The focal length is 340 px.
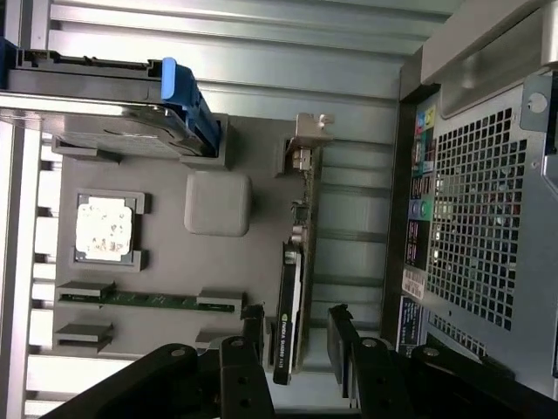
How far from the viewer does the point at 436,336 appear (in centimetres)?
26.0

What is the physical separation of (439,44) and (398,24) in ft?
0.31

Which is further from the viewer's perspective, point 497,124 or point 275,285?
point 275,285

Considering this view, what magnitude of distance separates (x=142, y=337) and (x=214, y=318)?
6.4cm

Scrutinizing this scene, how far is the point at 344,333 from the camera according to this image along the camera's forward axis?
12.2 centimetres

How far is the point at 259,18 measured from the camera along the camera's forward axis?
0.29m

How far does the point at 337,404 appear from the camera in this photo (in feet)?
1.01

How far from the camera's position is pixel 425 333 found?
282 mm

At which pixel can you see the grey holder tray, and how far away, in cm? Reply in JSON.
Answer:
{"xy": [174, 271], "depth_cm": 29.4}

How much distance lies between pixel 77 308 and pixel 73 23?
246mm

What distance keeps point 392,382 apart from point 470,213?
15.1 centimetres

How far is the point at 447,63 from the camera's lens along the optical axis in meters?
0.21

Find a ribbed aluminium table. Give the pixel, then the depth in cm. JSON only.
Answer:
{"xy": [261, 52], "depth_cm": 29.6}

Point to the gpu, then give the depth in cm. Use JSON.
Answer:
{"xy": [289, 297], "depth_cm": 22.2}

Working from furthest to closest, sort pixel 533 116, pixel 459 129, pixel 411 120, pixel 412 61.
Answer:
pixel 411 120, pixel 412 61, pixel 459 129, pixel 533 116

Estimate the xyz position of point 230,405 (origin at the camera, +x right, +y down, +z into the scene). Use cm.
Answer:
(-1.0, 4.2, 7.4)

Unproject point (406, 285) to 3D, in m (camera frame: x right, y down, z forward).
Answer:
(0.105, 0.058, 0.279)

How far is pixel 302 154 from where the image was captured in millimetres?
216

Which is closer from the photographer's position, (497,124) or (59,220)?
(497,124)

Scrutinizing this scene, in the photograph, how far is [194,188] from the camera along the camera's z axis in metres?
0.15
